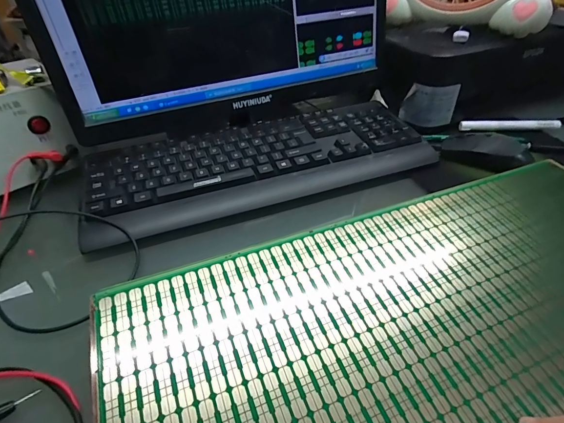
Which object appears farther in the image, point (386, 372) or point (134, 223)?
point (134, 223)

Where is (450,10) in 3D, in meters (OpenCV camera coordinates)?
(0.252, -0.300, 0.502)

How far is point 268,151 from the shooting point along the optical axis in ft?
1.44

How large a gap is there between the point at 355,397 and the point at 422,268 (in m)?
0.15

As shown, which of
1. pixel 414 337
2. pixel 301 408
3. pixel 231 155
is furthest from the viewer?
pixel 231 155

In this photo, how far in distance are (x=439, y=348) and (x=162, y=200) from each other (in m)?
0.31

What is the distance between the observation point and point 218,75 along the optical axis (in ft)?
3.11

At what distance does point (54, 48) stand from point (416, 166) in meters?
0.44

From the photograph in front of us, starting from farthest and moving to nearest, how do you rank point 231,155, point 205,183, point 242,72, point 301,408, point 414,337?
point 242,72
point 231,155
point 205,183
point 414,337
point 301,408

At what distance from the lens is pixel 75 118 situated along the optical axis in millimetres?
404

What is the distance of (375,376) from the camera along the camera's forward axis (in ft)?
0.92

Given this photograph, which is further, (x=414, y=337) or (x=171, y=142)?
(x=171, y=142)

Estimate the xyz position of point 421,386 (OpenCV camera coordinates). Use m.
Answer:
(0.114, 0.143, 0.276)

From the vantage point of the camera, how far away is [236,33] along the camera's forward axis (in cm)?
88.1

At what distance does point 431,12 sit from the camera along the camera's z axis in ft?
1.70

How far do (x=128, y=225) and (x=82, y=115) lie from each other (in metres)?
0.16

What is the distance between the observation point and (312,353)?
11.59 inches

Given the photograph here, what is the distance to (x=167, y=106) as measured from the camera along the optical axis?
43.4 cm

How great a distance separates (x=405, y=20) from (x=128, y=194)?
0.50 m

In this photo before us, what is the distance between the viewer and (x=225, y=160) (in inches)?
16.68

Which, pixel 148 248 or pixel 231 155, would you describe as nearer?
pixel 148 248

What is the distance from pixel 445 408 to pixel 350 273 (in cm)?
13.7

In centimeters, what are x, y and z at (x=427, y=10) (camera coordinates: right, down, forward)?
(22.4, -30.8, 51.8)
